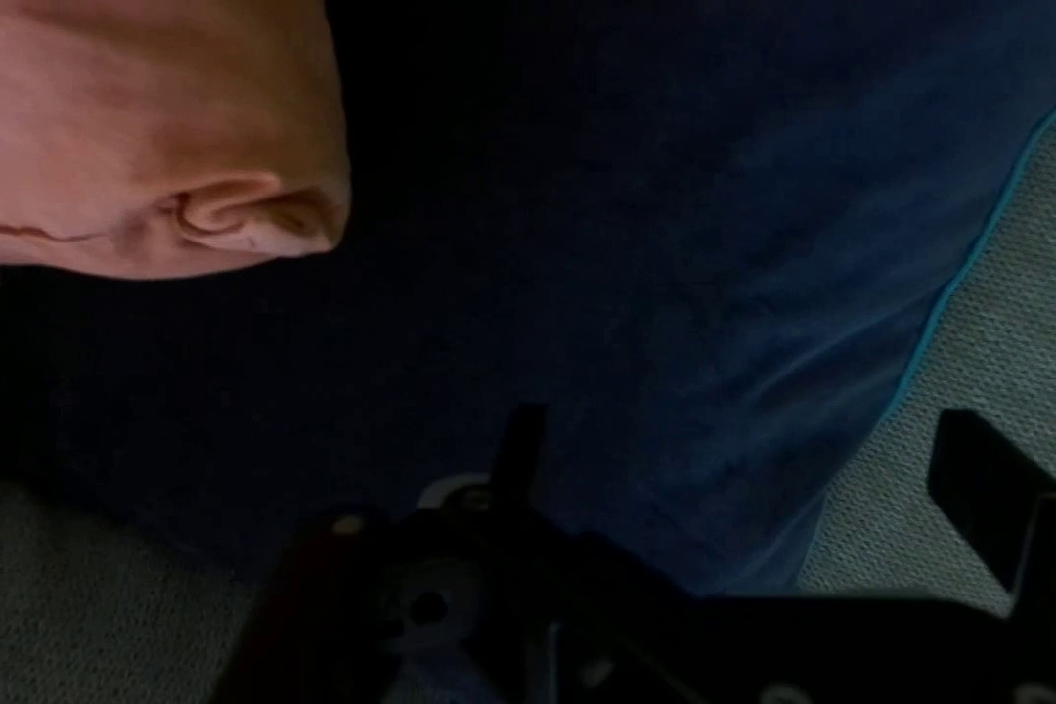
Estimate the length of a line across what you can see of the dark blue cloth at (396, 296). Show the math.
True span ≈ 38.0 cm
Endpoints: (2, 296), (938, 296)
Span in the image = 938 − 2 = 936 px
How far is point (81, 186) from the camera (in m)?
0.14
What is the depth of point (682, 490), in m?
0.23
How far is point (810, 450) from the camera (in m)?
0.24
